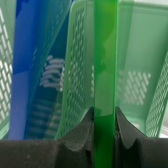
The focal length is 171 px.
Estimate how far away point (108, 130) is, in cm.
10.5
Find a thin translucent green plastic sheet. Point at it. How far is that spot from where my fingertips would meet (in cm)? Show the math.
Where the fingertips would meet: at (102, 111), depth ≈ 14.9 cm
Thin translucent green plastic sheet: at (105, 44), depth ≈ 9.5 cm
Ahead = object depth - fingertip depth = 9.5 - 14.9 = -5.4 cm
Right of the fingertips ≈ 0.2 cm
Down from the fingertips ≈ -4.6 cm
Total distance = sqrt(ahead^2 + right^2 + down^2) = sqrt((-5.4)^2 + 0.2^2 + (-4.6)^2) = 7.1 cm
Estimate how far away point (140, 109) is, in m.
0.382
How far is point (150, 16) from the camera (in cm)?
27.3
